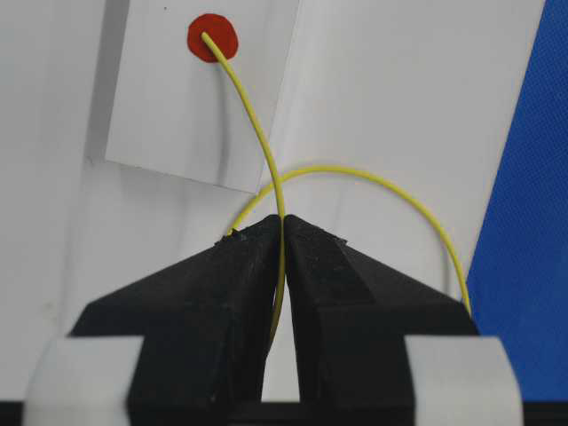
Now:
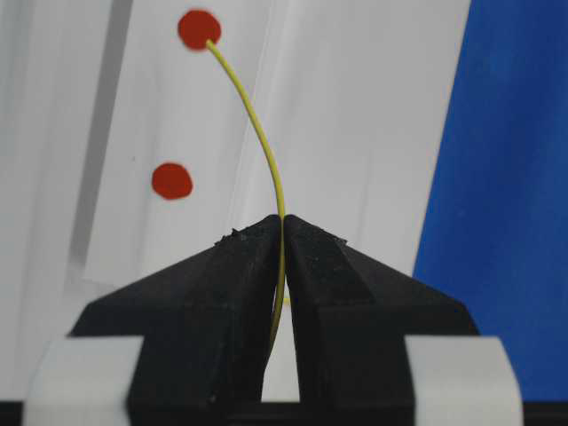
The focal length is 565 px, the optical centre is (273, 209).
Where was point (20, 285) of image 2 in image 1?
[31, 167]
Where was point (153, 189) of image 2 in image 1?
[190, 47]
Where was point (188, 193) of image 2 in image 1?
[233, 54]
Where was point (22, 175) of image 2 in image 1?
[30, 33]
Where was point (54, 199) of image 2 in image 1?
[69, 63]
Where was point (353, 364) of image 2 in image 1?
on the gripper
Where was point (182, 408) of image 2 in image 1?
on the gripper
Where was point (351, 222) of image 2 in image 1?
[424, 101]
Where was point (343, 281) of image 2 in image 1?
on the gripper
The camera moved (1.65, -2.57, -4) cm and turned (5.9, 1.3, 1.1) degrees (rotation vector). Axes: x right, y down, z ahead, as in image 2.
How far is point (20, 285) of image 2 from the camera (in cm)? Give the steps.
Same point in image 1: (31, 167)
Lens distortion: small
Without the rotation = (31, 167) rotated by (-5.9, -1.3, -1.1) degrees = (16, 230)
Shift in y = 230 - 285 = -55 px
Pixels from centre = 230 - 209 = 21 px
Depth = (focal length · move down - pixels from centre · move ahead) / shift = (565 · (-2.57) - 21 · (-4)) / (-55) = (-1452.05 - (-84)) / (-55) = -1368.05 / (-55) = 24.9 cm
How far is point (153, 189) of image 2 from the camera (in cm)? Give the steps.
Same point in image 1: (190, 47)
Lens distortion: small
Without the rotation = (190, 47) rotated by (-5.9, -1.3, -1.1) degrees = (176, 110)
Shift in y = 110 - 189 = -79 px
Pixels from centre = 110 - 209 = -99 px
Depth = (focal length · move down - pixels from centre · move ahead) / shift = (565 · (-2.57) - (-99) · (-4)) / (-79) = (-1452.05 - 396) / (-79) = -1848.05 / (-79) = 23.4 cm
